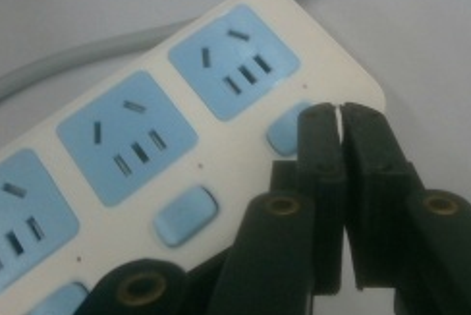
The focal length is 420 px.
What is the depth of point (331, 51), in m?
0.15
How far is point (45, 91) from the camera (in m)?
0.17
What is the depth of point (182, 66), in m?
0.14
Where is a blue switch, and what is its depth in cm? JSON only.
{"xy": [182, 219], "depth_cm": 12.2}
